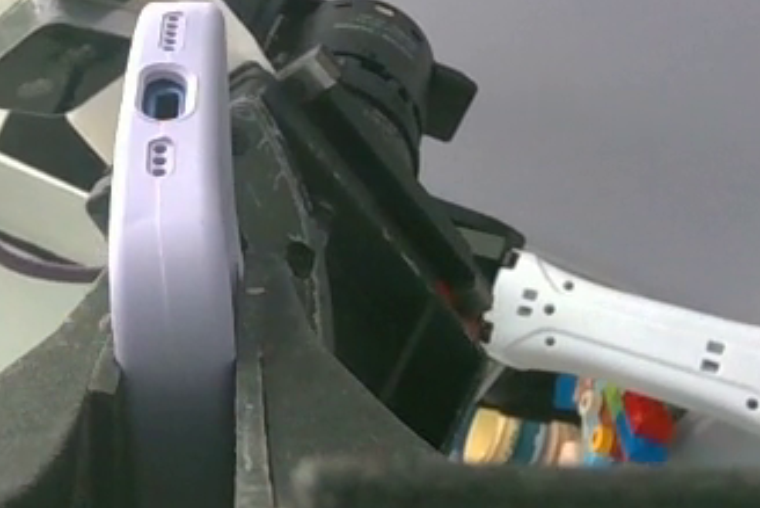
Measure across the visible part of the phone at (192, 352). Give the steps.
True size ≈ 1.2 cm
Edges: (114, 352), (235, 352)
Size in pixels = 235 - 114 = 121 px
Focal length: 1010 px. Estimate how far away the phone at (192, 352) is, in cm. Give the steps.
Distance = focal length * true size / size in pixels = 1010 * 1.2 / 121 = 10.0 cm
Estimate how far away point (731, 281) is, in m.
0.83
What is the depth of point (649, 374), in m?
0.54
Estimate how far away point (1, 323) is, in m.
3.26
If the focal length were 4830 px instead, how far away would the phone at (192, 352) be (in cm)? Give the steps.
Distance = focal length * true size / size in pixels = 4830 * 1.2 / 121 = 47.9 cm
